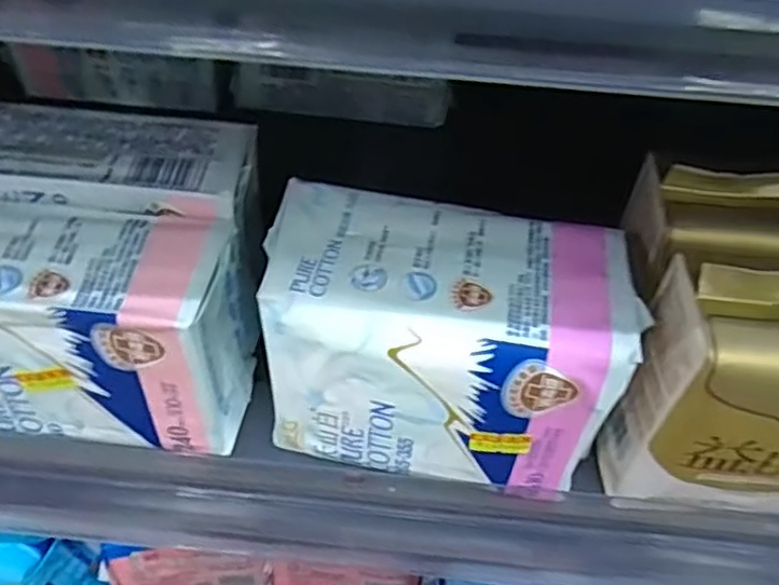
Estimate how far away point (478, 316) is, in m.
0.23
